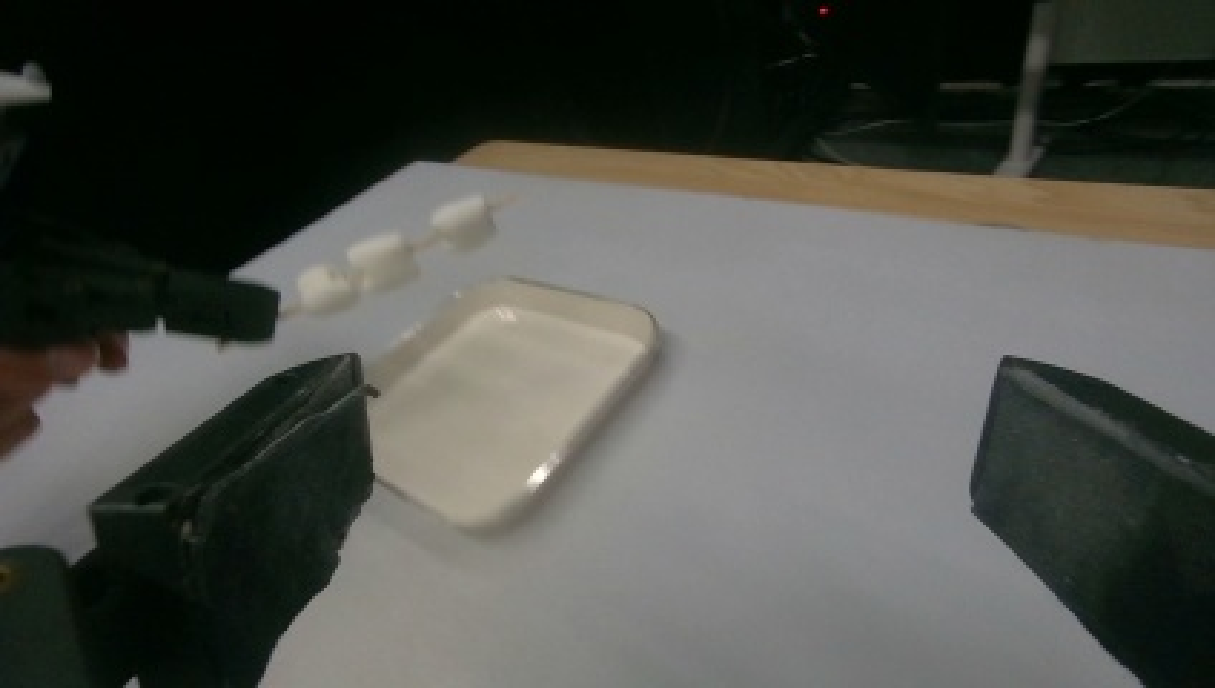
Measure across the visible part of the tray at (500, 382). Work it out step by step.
Real span: about 14.6 cm
Opposite edges: (397, 492), (575, 294)
Span in pixels = sqrt((575 - 397)^2 + (492 - 294)^2) = 266 px
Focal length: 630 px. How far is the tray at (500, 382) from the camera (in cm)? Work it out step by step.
Depth = focal length * real span / span in pixels = 630 * 14.6 / 266 = 34.6 cm
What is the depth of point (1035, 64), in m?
1.363
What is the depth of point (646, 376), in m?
0.319
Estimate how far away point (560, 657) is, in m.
0.217
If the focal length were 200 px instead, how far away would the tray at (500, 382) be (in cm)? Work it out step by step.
Depth = focal length * real span / span in pixels = 200 * 14.6 / 266 = 11.0 cm
